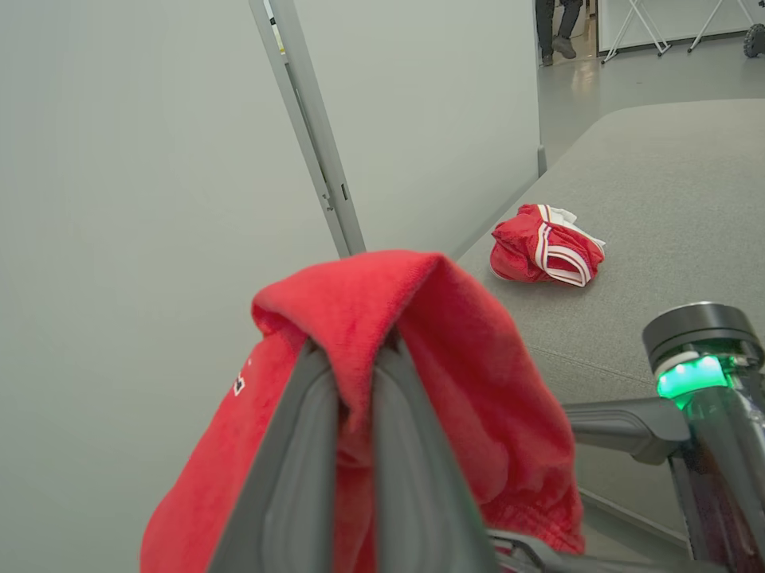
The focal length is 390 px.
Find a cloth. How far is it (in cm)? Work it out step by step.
Location: (545, 249)
Edges: (496, 240), (603, 248)
Size in the image = sqrt((603 - 496)^2 + (248 - 240)^2) = 107 px
Actual size ≈ 14.5 cm
Distance from the camera = focal length * actual size / size in the image = 390 * 14.5 / 107 = 52.9 cm
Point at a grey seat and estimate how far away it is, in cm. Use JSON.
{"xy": [704, 184], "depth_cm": 63.0}
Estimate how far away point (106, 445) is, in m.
0.612
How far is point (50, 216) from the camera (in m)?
0.496
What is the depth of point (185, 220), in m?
0.618
